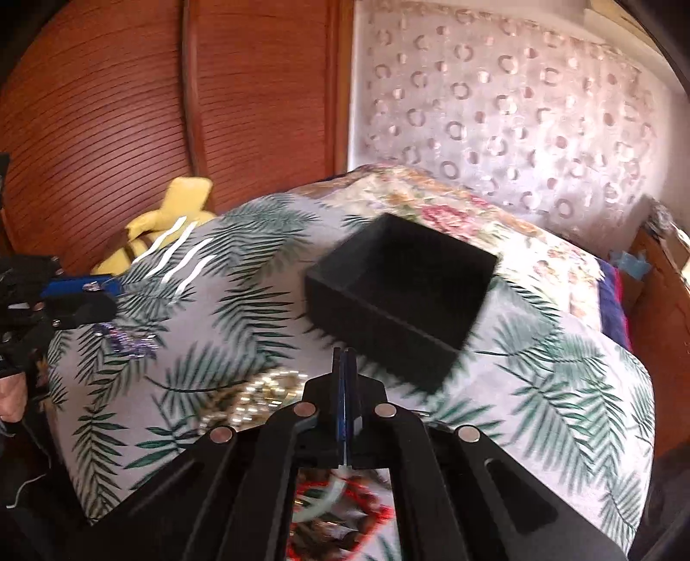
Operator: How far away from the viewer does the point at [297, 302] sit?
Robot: About 25.2 centimeters.
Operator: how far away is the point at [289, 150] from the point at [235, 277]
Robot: About 97.0 centimeters.
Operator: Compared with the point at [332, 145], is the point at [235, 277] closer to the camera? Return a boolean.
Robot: True
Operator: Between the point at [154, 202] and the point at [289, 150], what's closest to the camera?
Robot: The point at [154, 202].
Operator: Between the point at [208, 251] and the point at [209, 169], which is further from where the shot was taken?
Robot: The point at [209, 169].
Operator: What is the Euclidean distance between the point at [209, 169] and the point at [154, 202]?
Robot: About 22.6 centimeters.
